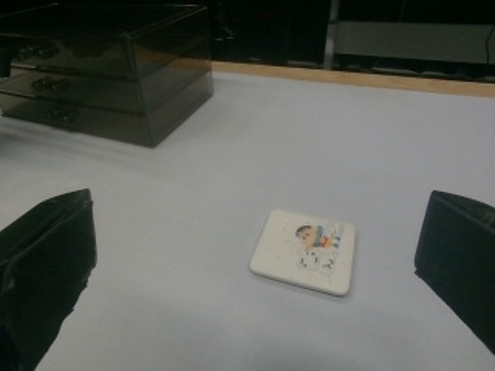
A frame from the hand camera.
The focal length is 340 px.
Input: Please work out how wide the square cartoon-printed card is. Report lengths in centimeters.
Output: 6
